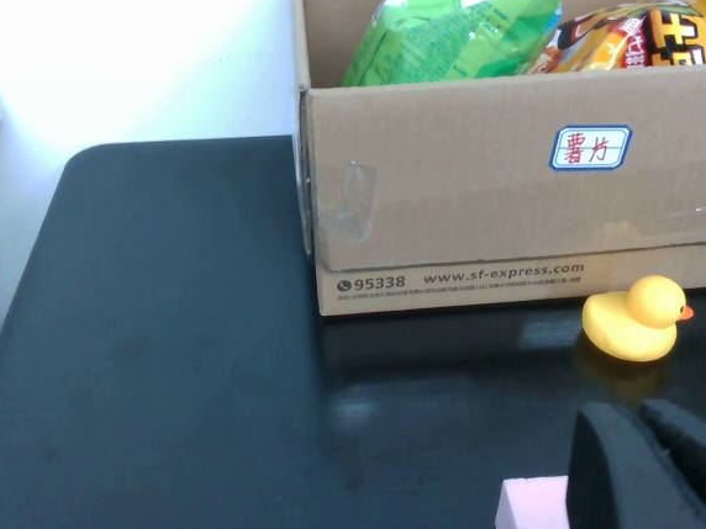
Measure the pink block @ (532, 519) to the point at (394, 163), straight line.
Options: 82 millimetres | 38 millimetres | 179 millimetres | 17 millimetres

179 millimetres

Compute the depth of the point at (580, 139) in camera coordinates.
Options: 189 millimetres | 94 millimetres | 378 millimetres

378 millimetres

Distance between the point at (232, 308) and the point at (78, 69) please
Options: 448 millimetres | 805 millimetres | 1447 millimetres | 250 millimetres

250 millimetres

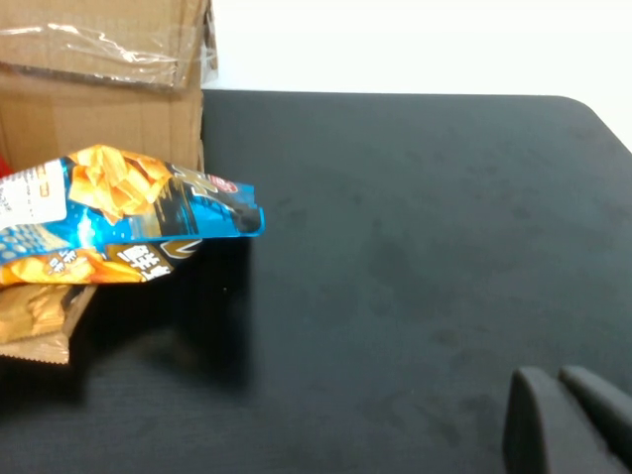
Measure the blue crisp bag @ (118, 222) to the point at (265, 197), straight line.
Options: 268 millimetres | 154 millimetres

154 millimetres

Compute the depth of the point at (460, 321) in camera coordinates.
Options: 178 millimetres | 272 millimetres | 416 millimetres

416 millimetres

Distance between the point at (437, 130) and the point at (415, 24) please
Options: 187 millimetres | 111 millimetres

111 millimetres

